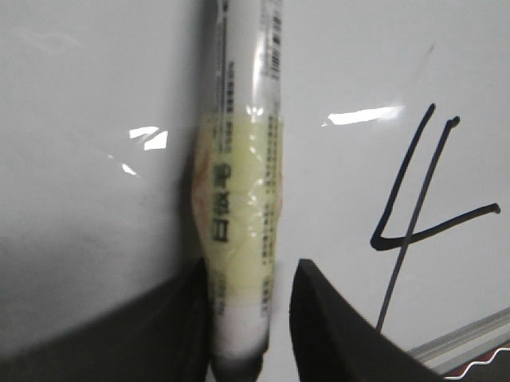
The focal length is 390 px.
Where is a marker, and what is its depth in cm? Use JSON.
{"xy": [237, 155], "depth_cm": 7.8}
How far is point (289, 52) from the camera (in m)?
0.103
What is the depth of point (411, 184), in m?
0.135
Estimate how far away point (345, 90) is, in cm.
11.3
